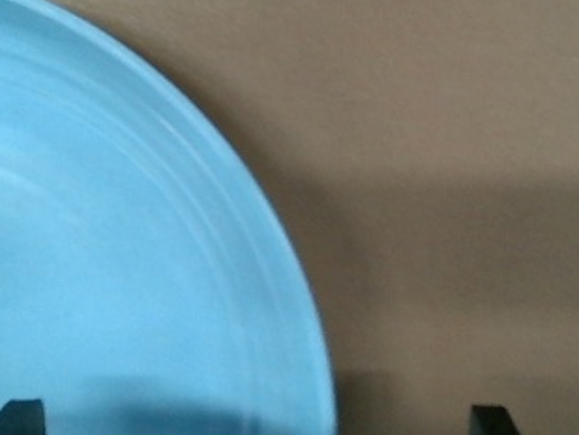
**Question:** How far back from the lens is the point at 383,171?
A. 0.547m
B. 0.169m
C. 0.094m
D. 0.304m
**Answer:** B

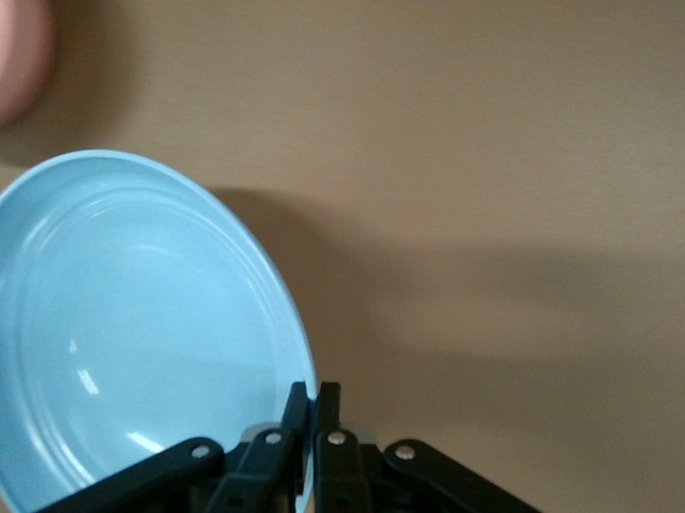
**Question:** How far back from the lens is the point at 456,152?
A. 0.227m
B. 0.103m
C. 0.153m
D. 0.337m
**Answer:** A

